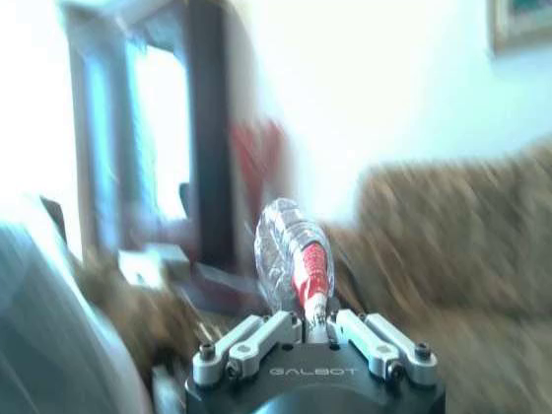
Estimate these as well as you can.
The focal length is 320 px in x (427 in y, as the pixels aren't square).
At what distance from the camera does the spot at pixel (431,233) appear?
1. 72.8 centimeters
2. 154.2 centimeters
2
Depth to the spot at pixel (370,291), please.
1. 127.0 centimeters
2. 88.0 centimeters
1
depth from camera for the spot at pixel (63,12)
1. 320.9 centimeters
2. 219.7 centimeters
1
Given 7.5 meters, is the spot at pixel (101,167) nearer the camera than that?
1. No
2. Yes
2
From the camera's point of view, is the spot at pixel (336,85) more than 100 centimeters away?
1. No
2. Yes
2
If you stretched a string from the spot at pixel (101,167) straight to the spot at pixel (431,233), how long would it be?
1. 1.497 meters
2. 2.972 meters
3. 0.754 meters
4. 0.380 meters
2
